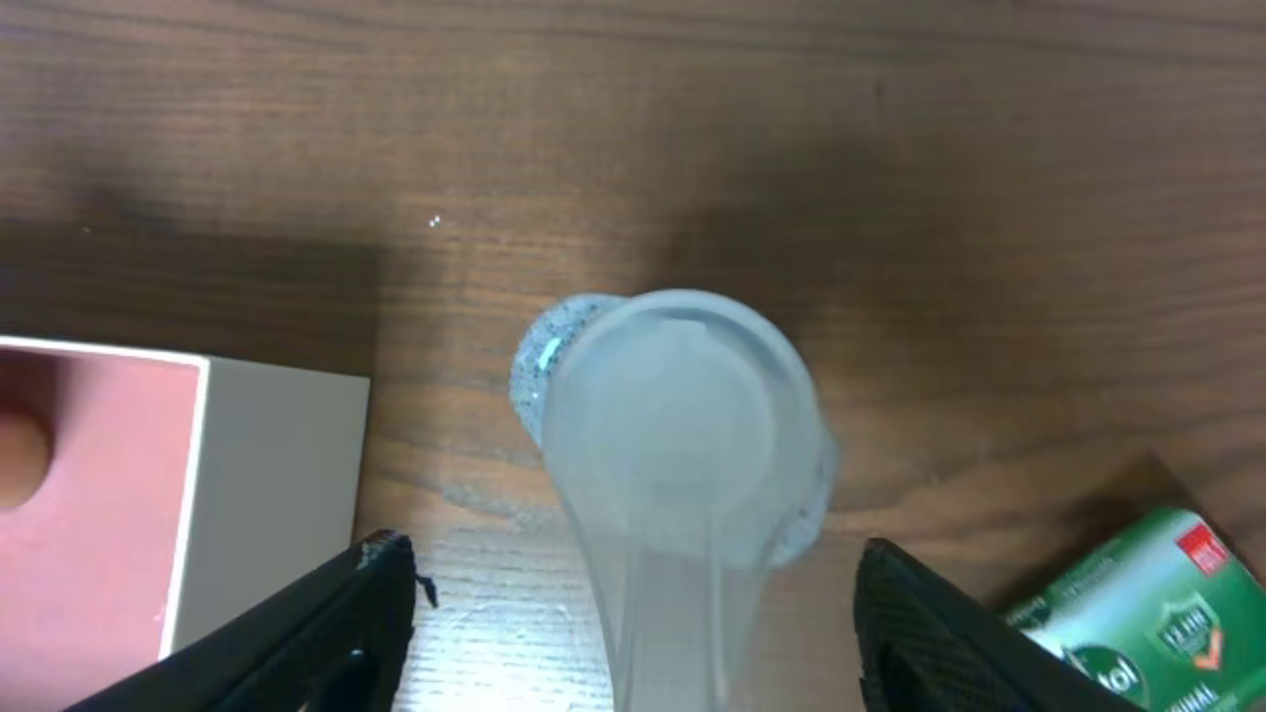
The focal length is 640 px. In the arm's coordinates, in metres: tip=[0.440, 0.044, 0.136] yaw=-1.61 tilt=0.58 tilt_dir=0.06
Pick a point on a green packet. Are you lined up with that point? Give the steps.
Green packet: pixel (1136, 606)
Going straight down, the gripper lands at: (625, 588)
Offset right in the image ≈ 0.151 m
Offset up in the image ≈ -0.027 m
Image right, in the arm's axes = (cos(yaw), sin(yaw)) = (cos(-1.61), sin(-1.61)) = (-0.039, -0.999)
Image up, in the arm's axes = (-sin(yaw), cos(yaw)) = (0.999, -0.039)
Move = offset right × image right + offset up × image up = 0.151 × (-0.039, -0.999) + (-0.027) × (0.999, -0.039) = (-0.033, -0.150) m
Goal = tip + move = (0.440, 0.044) + (-0.033, -0.150) = (0.407, -0.106) m
Distance to move = √((-0.033)² + (-0.150)²) = 0.154 m
Lined up (within 0.02 m)? 0.154 ≥ 0.02, so no
